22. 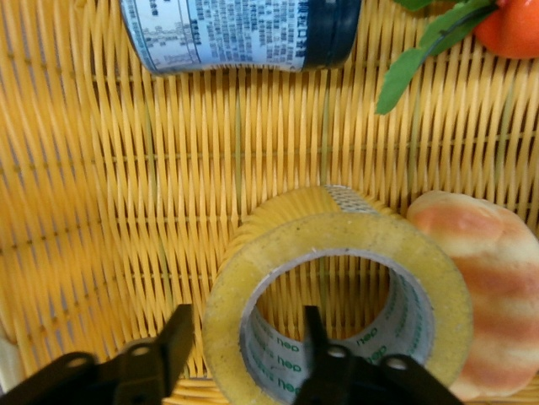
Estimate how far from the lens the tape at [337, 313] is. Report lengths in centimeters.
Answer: 18.7 cm
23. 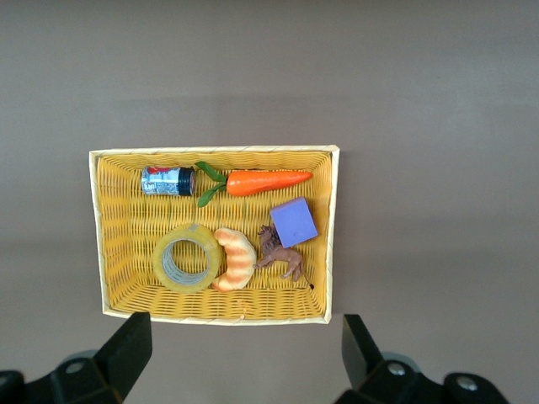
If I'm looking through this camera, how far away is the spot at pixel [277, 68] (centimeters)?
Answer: 54.6 cm
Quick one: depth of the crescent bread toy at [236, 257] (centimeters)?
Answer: 55.3 cm
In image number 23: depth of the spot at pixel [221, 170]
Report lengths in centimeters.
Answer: 56.8 cm
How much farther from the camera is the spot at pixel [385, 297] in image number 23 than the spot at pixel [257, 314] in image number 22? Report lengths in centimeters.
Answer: 41.6 cm
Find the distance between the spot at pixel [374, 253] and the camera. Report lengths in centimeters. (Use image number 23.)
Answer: 58.4 cm
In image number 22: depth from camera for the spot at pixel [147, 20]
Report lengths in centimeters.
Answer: 10.6 cm
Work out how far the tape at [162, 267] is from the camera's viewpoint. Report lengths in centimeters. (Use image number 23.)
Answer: 54.5 cm
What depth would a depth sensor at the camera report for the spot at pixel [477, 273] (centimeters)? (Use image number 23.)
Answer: 58.4 cm
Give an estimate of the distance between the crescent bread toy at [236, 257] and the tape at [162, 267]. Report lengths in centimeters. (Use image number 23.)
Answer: 12.6 cm
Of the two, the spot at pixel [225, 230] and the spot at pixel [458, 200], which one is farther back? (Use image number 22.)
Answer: The spot at pixel [225, 230]
